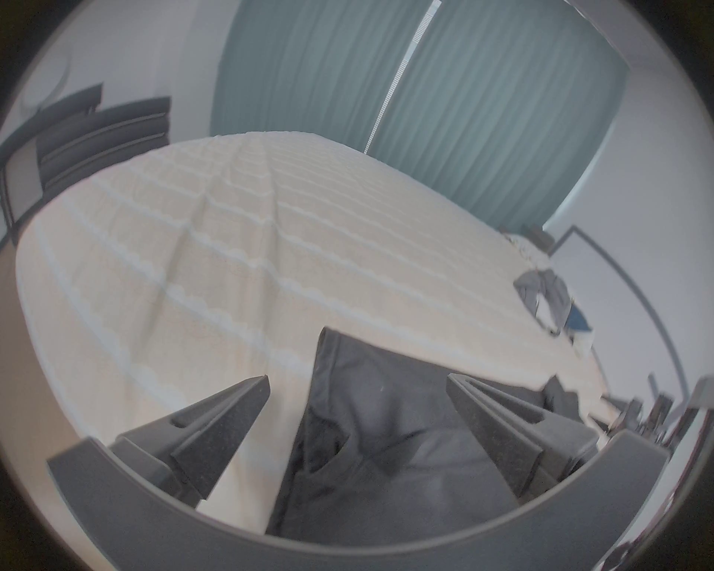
Could you tell me how far apart the spot at pixel (x=434, y=184) and the spot at pixel (x=305, y=345) really are? Measure in centimetres. No need to be exact.
164

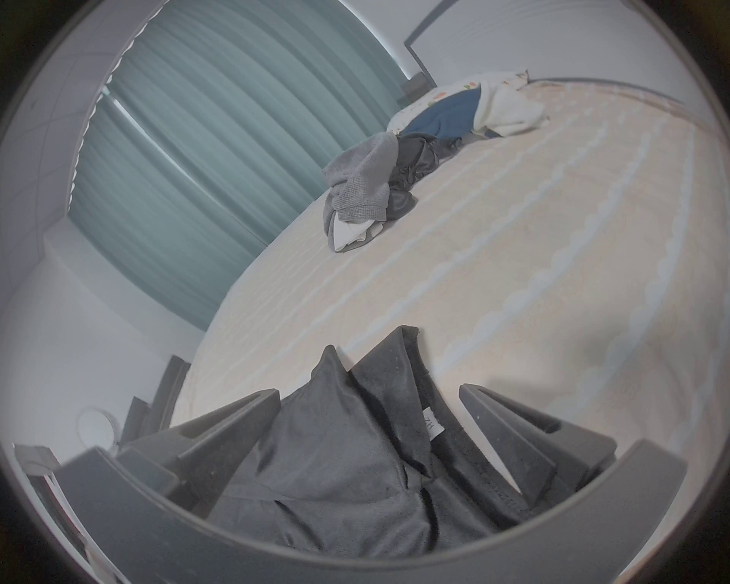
Could you tell me how far apart the spot at pixel (x=280, y=361) and the spot at pixel (x=522, y=229) really are? Measure in centimetres. No need to be exact.
36

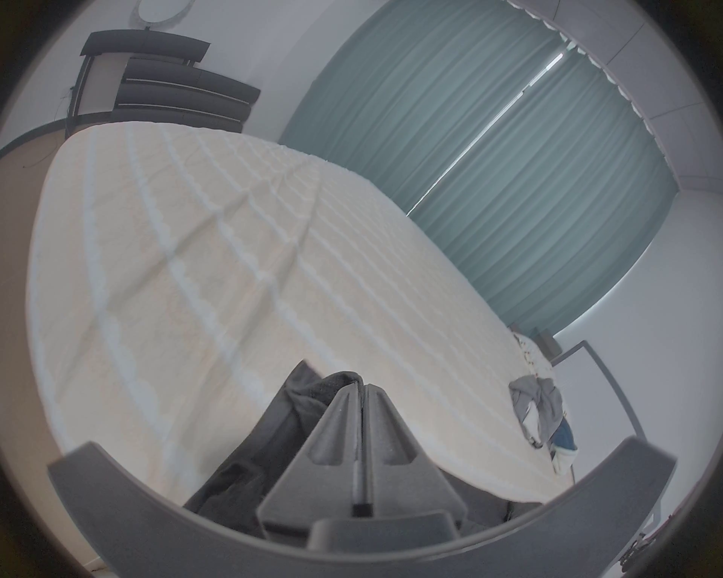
Could you tell me how far apart the spot at pixel (x=468, y=190) and the spot at pixel (x=428, y=433) really are? Measure in centimetres. No need to be exact.
161

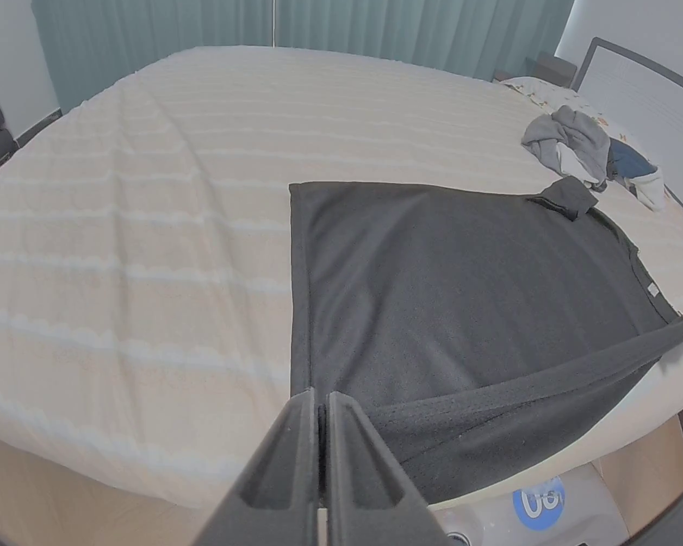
Could you tell me how far apart the spot at pixel (x=430, y=13) and the spot at pixel (x=492, y=189) really are? Measure in centimetres. No need to be exact.
147

